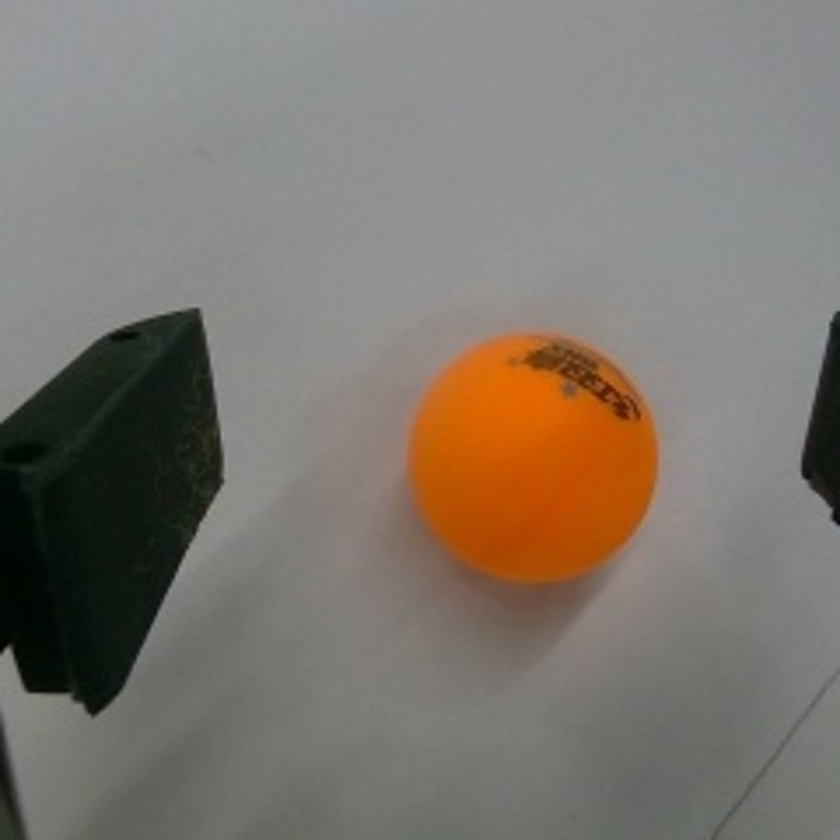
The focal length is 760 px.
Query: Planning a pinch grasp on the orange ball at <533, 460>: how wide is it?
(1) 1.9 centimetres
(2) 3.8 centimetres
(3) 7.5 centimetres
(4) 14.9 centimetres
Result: (2) 3.8 centimetres
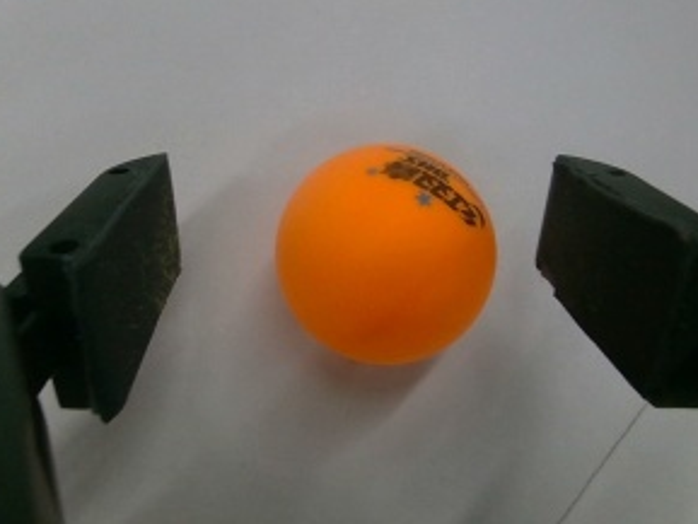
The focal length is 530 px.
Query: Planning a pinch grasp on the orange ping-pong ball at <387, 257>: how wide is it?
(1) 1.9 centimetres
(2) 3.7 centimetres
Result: (2) 3.7 centimetres
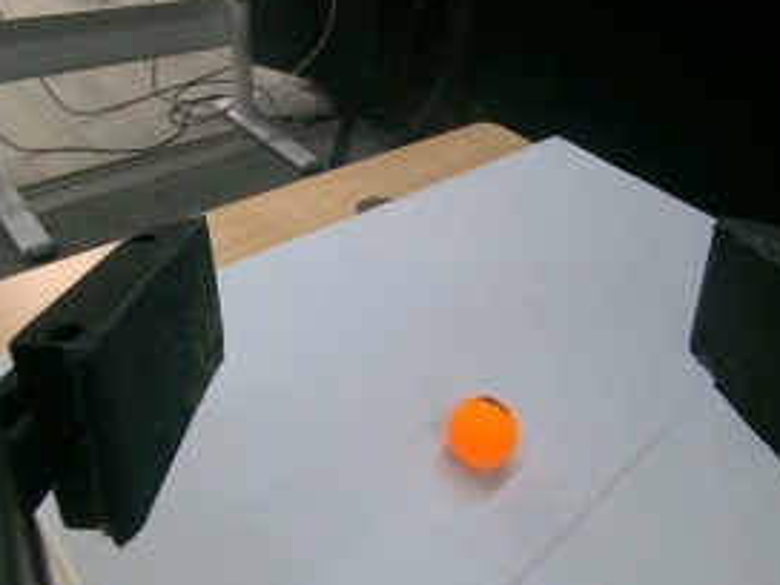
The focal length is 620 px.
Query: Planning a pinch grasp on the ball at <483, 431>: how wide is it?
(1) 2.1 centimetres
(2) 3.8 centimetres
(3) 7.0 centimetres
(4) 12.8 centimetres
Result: (2) 3.8 centimetres
